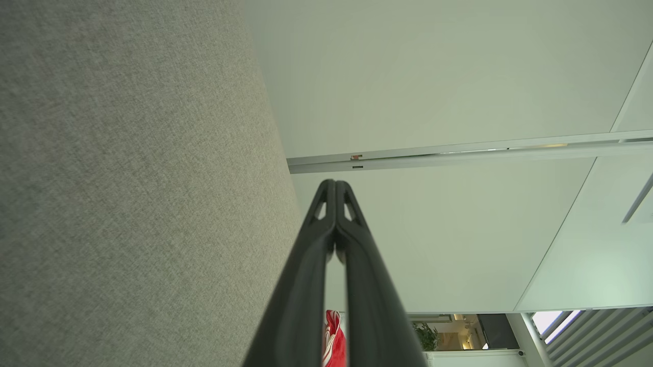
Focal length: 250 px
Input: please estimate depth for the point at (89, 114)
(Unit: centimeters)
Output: The point at (89, 114) sits about 12.1 cm away.
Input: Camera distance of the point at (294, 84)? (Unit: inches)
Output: That's 25.2 in.
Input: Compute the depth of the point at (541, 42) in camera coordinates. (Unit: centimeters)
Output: I'd say 56.0 cm.
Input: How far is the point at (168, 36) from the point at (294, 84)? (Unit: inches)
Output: About 19.2 in, straight-line.
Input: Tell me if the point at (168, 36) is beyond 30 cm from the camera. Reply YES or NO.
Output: NO
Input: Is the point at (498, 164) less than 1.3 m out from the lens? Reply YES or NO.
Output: YES
